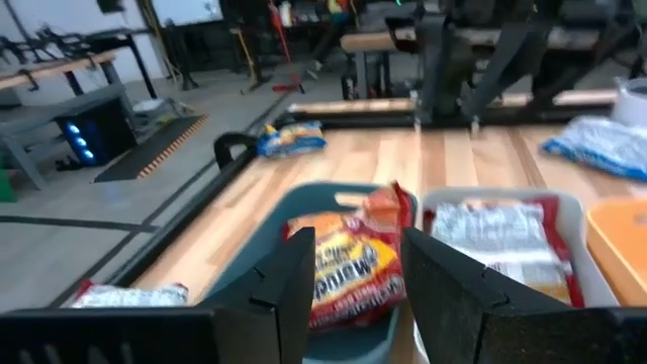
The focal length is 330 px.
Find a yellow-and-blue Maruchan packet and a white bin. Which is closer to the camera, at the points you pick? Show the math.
Yellow-and-blue Maruchan packet: pixel (297, 140), depth ≈ 62.1 cm
White bin: pixel (593, 286), depth ≈ 25.4 cm
Compare the depths: 25.4 < 62.1
Answer: white bin
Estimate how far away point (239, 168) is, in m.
0.610
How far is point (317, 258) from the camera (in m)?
0.266
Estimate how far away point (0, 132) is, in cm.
274.6
